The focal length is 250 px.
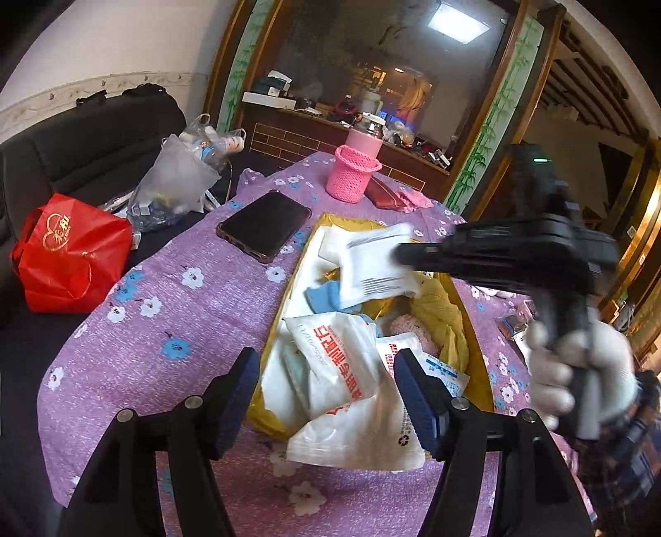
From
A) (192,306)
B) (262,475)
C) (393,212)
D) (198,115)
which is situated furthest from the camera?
(198,115)

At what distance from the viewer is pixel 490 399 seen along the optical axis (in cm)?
16.9

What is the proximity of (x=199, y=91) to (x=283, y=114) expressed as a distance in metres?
0.711

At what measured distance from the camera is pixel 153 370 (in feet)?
0.480

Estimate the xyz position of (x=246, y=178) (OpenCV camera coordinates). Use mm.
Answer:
(-360, -485, 1037)

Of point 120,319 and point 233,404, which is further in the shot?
point 120,319

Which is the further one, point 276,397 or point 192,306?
point 192,306

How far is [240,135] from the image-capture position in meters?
0.993

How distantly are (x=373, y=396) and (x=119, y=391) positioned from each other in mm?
168

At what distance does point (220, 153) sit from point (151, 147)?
0.345 metres

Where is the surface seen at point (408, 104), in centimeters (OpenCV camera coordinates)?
(45.9, -101.2, 109.8)

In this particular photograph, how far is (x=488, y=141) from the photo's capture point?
1079mm

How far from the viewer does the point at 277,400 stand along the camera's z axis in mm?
168

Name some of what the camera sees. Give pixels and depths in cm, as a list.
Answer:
- dark phone [265,225]: 31.1 cm
- pink basket [351,176]: 45.4 cm
- purple flowered cloth [174,314]: 18.6 cm

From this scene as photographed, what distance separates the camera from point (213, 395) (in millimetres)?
76

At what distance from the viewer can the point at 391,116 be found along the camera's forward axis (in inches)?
45.45

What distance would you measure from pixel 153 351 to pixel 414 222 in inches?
21.75

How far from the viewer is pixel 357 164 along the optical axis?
43.7 centimetres
